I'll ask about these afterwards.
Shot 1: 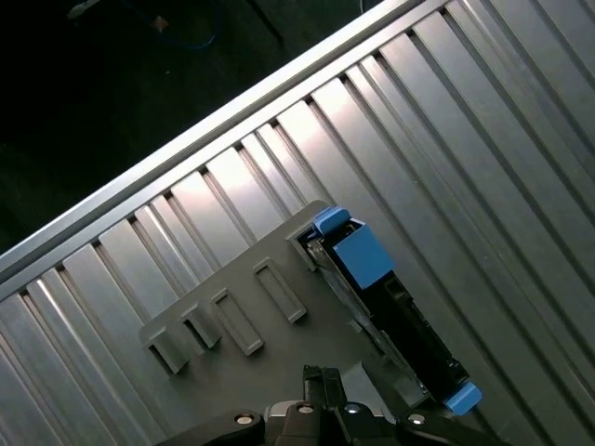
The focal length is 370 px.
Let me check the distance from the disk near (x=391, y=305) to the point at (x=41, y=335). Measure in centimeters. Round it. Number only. 32
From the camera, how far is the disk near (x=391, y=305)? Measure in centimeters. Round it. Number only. 18
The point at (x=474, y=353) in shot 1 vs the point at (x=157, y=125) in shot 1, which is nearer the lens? point at (x=474, y=353) in shot 1
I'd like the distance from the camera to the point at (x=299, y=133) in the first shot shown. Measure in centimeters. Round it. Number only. 35
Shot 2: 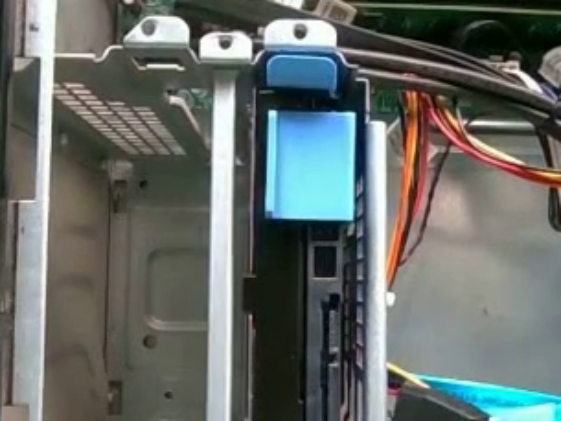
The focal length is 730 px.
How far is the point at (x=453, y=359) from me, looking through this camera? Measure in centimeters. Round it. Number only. 32
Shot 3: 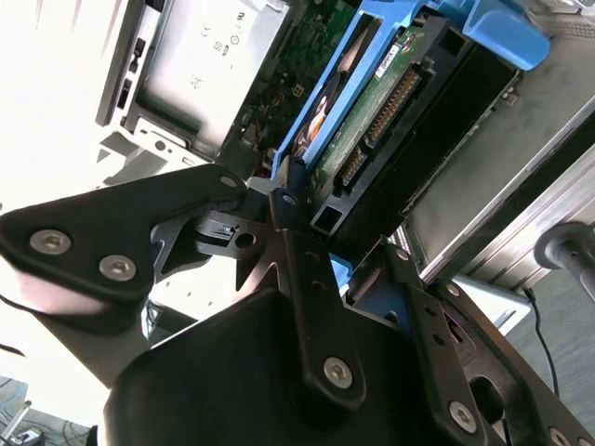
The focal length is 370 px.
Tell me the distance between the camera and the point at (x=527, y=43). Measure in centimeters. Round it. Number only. 9
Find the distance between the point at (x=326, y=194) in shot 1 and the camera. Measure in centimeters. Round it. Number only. 34
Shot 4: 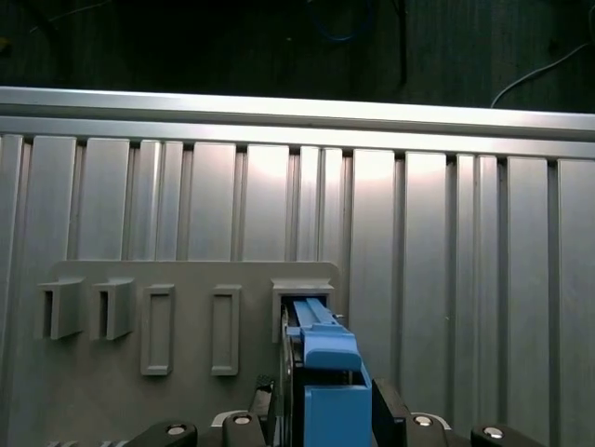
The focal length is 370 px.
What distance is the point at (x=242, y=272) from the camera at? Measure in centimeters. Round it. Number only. 26
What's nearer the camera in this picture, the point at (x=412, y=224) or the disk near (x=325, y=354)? disk near (x=325, y=354)
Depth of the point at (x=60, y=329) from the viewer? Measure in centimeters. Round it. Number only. 24
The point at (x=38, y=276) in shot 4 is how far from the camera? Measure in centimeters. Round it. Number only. 26
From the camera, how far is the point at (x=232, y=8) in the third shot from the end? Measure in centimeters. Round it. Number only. 25
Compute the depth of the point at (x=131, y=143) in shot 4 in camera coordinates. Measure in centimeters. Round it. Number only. 27
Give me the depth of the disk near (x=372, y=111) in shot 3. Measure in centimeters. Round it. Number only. 12
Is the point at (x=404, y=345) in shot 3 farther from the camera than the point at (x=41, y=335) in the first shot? no
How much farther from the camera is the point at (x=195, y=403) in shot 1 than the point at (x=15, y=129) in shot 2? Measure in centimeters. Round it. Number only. 16
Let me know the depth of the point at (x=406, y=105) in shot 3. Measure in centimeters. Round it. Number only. 11
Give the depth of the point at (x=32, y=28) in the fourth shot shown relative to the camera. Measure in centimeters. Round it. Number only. 112
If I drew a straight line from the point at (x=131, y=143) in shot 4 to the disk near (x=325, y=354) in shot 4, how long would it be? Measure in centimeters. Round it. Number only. 24
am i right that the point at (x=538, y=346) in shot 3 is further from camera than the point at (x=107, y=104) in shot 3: yes
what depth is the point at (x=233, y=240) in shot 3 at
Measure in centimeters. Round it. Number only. 11
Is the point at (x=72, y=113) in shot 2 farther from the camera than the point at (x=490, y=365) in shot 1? no
